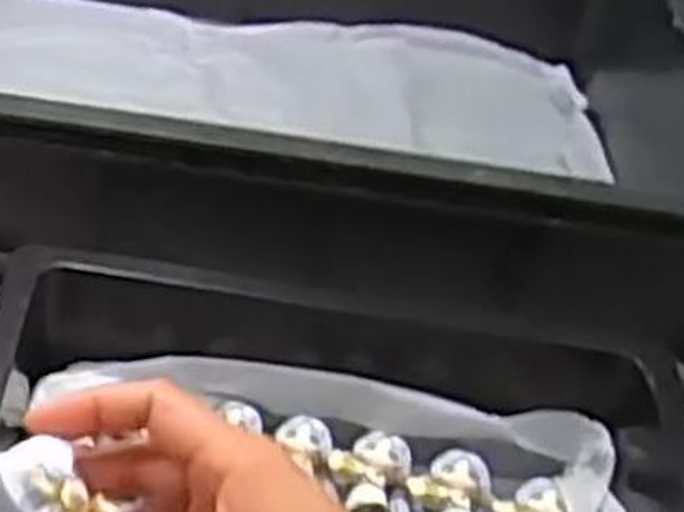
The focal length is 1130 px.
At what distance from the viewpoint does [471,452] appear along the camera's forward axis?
22.37 inches

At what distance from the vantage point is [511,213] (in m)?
0.613

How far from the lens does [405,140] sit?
81.1cm

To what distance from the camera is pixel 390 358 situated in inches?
26.24

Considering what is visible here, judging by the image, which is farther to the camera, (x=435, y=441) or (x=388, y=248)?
(x=388, y=248)

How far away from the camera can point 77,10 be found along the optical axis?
2.860ft

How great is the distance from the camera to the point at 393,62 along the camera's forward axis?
2.919 ft

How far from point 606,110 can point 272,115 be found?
23.4 centimetres

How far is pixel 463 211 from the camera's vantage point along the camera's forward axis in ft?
2.023

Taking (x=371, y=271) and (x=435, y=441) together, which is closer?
(x=435, y=441)

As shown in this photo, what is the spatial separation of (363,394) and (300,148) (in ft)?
0.439

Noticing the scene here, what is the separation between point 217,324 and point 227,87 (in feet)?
0.921

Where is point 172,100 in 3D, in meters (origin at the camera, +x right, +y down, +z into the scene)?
(-0.121, -0.111, 0.809)

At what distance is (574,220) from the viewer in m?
0.611

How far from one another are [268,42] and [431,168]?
0.327m

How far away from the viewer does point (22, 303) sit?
49.4 centimetres

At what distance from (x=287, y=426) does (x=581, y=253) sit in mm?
177

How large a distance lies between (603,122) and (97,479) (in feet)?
1.927

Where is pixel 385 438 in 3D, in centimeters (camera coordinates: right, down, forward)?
(1.9, 8.9, 56.5)

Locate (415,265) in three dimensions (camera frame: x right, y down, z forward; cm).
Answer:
(3.6, 0.6, 63.6)
